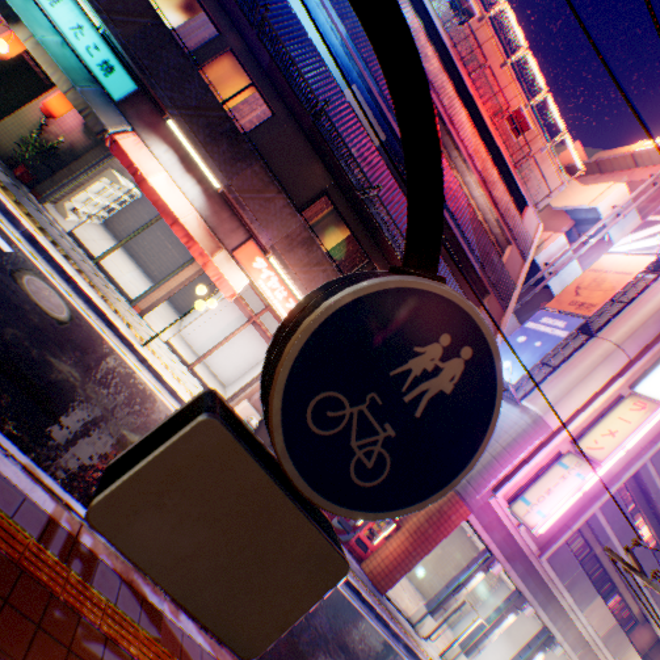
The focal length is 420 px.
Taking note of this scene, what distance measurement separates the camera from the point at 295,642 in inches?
320

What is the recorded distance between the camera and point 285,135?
12319 mm

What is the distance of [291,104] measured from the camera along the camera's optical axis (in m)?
11.7

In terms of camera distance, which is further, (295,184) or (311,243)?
(295,184)

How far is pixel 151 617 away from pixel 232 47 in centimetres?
1302

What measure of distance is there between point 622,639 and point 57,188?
29.2 m

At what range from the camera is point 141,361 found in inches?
416

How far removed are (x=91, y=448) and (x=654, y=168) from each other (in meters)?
34.1

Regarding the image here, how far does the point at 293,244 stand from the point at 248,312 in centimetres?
298

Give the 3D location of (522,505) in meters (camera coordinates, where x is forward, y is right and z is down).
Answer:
(16.39, 7.24, 6.52)

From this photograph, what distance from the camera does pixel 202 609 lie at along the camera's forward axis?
2.97ft

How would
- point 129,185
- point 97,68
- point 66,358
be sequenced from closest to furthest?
point 66,358 → point 97,68 → point 129,185

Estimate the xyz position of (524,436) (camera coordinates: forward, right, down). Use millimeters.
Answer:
(16963, 7647, 4109)

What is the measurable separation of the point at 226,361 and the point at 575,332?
50.8ft

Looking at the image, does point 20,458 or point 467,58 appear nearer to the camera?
point 20,458

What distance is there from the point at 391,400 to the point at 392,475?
0.18 metres

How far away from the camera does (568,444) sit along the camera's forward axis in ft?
57.4

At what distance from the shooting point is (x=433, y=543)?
16.5m

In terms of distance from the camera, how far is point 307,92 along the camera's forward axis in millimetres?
11195

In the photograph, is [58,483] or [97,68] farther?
[97,68]

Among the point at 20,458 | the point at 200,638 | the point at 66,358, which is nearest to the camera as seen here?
the point at 20,458

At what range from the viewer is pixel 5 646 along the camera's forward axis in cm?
331

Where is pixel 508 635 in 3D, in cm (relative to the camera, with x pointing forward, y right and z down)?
(2597, 1036, 1760)
